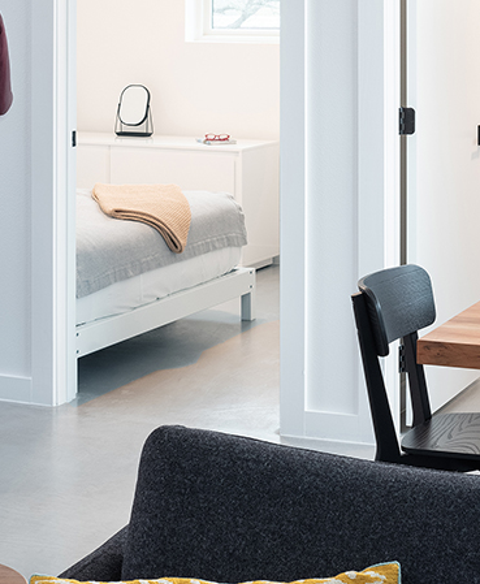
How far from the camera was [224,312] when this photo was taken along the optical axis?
22.5 ft

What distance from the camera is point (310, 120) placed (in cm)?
438

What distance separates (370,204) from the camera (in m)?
4.31

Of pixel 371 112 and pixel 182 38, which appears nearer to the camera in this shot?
pixel 371 112

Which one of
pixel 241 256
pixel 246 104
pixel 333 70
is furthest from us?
pixel 246 104

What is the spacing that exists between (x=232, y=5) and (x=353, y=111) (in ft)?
13.5

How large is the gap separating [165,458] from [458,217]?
309cm

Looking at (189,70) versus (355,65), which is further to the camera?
(189,70)

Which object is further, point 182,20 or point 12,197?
point 182,20

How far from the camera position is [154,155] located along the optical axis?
7588mm

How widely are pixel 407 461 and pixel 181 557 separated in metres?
1.23

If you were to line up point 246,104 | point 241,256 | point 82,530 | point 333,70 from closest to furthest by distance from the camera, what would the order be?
1. point 82,530
2. point 333,70
3. point 241,256
4. point 246,104

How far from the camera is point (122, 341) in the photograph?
19.9 feet

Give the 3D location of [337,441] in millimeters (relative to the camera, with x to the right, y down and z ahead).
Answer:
(327, 500, 4471)

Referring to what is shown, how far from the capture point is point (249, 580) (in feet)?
5.60

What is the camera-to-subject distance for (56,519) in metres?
3.76

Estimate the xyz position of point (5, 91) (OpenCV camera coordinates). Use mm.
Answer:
(-697, -597, 3952)

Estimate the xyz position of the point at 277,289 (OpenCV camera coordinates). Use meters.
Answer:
(0.21, -0.02, 7.53)

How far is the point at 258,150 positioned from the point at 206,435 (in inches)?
226

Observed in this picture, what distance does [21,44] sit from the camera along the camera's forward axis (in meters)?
4.79

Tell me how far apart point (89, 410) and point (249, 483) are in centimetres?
319

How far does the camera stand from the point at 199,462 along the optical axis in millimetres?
1803

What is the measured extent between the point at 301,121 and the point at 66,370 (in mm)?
1348
